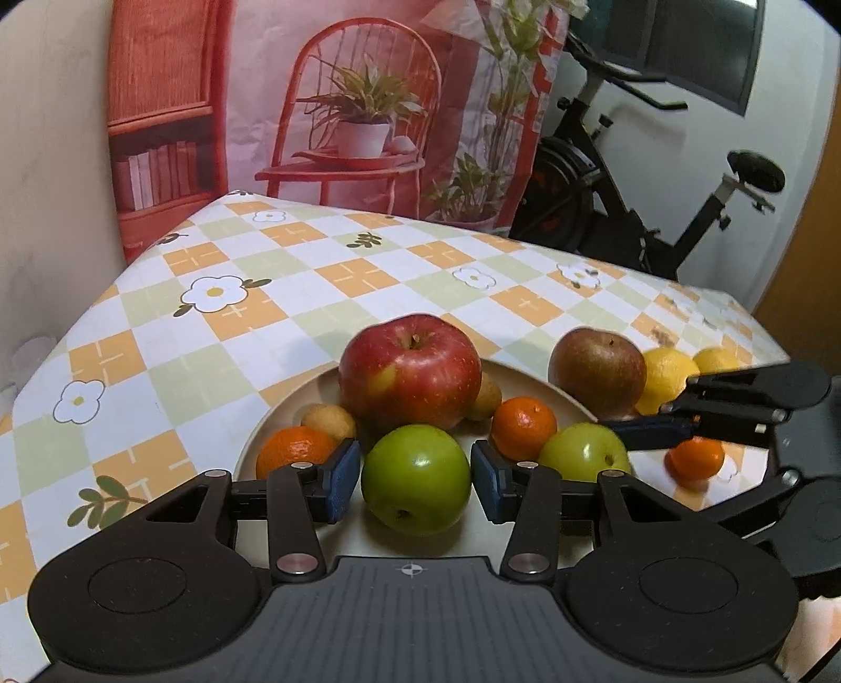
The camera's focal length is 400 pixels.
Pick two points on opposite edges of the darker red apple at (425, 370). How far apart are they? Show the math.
Real span ≈ 6.6 cm
Edges: (339, 374), (481, 369)
Span in the image = √((481 − 339)² + (374 − 369)²) = 142 px
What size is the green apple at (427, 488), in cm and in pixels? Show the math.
Real span ≈ 4.3 cm
Edges: (374, 445), (460, 515)
Span in the image = √((460 − 374)² + (515 − 445)²) = 111 px
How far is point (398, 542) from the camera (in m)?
0.158
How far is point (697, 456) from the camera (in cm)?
19.8
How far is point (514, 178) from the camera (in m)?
1.196
